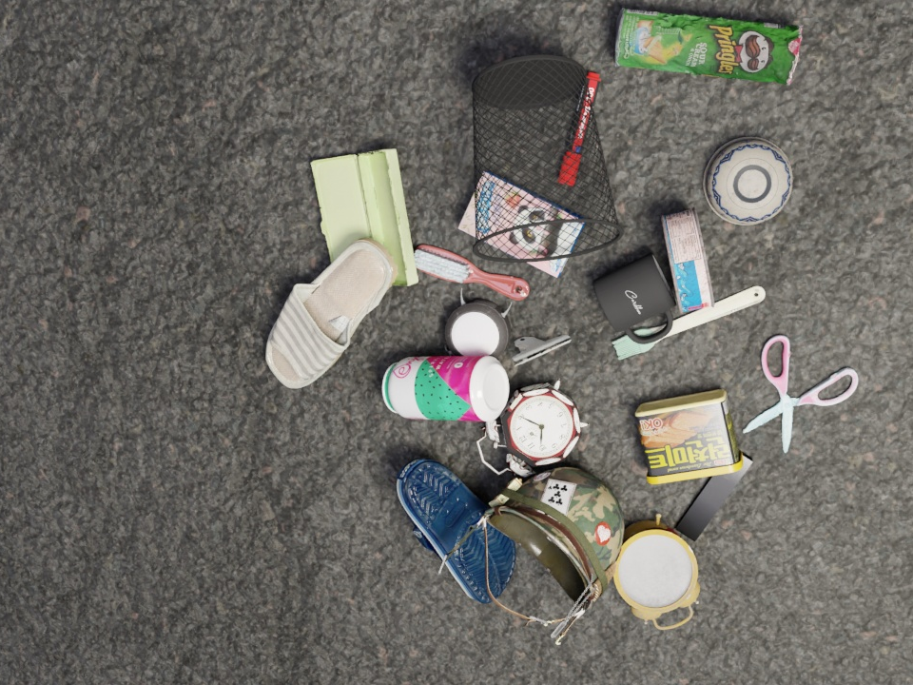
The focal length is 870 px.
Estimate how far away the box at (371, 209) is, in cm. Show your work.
Opposite edges: (373, 150), (395, 286)
Actual size across the line of sight ≈ 19.0 cm
Apparent size = √((395 - 373)² + (286 - 150)²) = 138 px
Distance = focal length · actual size / apparent size = 870 · 19.0 / 138 = 119.8 cm
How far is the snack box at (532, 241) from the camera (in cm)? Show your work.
Opposite edges: (470, 198), (573, 249)
Actual size across the line of sight ≈ 15.5 cm
Apparent size = √((573 - 470)² + (249 - 198)²) = 115 px
Distance = focal length · actual size / apparent size = 870 · 15.5 / 115 = 117.3 cm
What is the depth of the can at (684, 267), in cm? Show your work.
Opposite edges: (678, 211), (697, 310)
Actual size across the line of sight ≈ 12.8 cm
Apparent size = √((697 - 678)² + (310 - 211)²) = 101 px
Distance = focal length · actual size / apparent size = 870 · 12.8 / 101 = 110.3 cm
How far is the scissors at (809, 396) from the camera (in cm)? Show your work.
Opposite edges: (788, 339), (742, 433)
Actual size across the line of sight ≈ 14.4 cm
Apparent size = √((788 - 742)² + (433 - 339)²) = 105 px
Distance = focal length · actual size / apparent size = 870 · 14.4 / 105 = 119.3 cm
